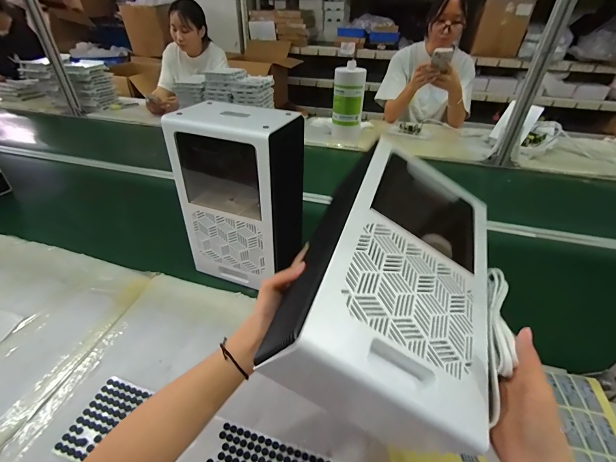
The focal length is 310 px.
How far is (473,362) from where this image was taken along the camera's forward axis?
31.7 cm

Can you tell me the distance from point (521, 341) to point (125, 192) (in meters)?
1.20

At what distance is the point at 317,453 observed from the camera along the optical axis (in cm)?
42.7

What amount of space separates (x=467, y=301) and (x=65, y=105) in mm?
2090

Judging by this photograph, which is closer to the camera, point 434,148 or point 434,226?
point 434,226

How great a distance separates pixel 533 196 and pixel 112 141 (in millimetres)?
1864

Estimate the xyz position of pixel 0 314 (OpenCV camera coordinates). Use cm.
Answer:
(-59.2, 16.1, 59.5)

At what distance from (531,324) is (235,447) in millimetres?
740

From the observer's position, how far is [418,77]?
125.9 cm

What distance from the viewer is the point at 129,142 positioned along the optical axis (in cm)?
154.6

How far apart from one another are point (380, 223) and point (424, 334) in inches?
5.09

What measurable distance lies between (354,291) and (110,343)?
490mm

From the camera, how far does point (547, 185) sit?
110.6 cm

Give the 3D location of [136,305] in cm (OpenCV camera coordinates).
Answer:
(-34.1, 14.8, 61.4)

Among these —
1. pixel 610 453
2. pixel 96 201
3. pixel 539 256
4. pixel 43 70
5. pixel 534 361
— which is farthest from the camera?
pixel 43 70

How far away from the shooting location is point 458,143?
133.9 centimetres

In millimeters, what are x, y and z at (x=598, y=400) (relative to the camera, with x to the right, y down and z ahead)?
(445, 260, 474)

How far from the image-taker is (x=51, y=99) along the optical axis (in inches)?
64.82

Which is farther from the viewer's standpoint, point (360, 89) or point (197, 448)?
point (360, 89)

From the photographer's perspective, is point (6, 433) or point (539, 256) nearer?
point (6, 433)

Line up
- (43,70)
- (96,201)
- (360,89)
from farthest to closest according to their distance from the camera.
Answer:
1. (43,70)
2. (360,89)
3. (96,201)

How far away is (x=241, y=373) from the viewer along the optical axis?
389 mm

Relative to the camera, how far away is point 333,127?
1375mm
